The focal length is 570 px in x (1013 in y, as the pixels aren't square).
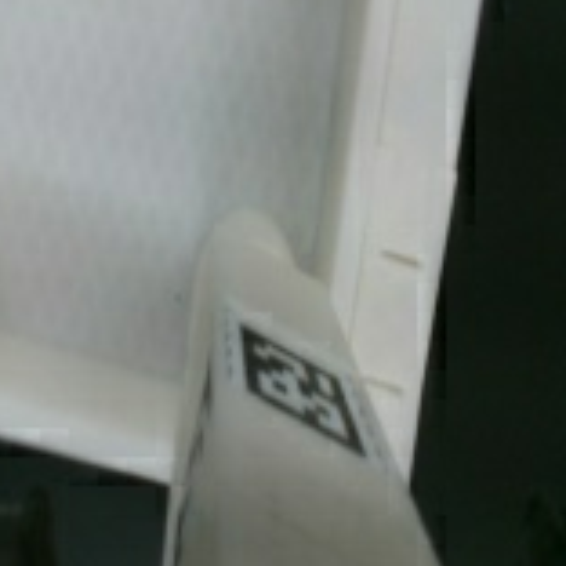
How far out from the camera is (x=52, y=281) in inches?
6.70

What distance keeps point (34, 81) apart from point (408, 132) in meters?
0.105

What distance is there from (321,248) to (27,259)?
0.088 metres

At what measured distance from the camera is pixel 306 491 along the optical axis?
0.077 metres

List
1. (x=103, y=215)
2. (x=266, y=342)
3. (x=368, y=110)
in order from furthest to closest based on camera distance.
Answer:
(x=103, y=215)
(x=368, y=110)
(x=266, y=342)

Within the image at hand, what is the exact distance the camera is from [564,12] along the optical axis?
17.8cm

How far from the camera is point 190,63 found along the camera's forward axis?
166 mm

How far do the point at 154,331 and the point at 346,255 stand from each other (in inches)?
2.47

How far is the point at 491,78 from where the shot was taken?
178 mm

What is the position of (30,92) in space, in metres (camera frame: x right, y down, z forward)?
(-0.073, -0.031, 0.162)

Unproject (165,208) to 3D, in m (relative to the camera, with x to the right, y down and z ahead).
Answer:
(-0.036, -0.013, 0.171)

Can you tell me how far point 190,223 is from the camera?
17.2 centimetres

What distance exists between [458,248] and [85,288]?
0.382ft

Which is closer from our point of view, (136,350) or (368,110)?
(368,110)

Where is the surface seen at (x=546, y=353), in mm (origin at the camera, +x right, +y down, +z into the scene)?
(85, 13, 193)

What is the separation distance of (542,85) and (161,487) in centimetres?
13.9

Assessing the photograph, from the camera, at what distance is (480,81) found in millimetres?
178

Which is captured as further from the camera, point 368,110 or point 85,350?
point 85,350

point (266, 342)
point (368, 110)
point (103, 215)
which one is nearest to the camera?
point (266, 342)

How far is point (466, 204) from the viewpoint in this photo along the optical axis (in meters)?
0.183

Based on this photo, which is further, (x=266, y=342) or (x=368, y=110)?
(x=368, y=110)

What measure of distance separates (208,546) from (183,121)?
113 millimetres

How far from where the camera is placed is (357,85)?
0.146 meters
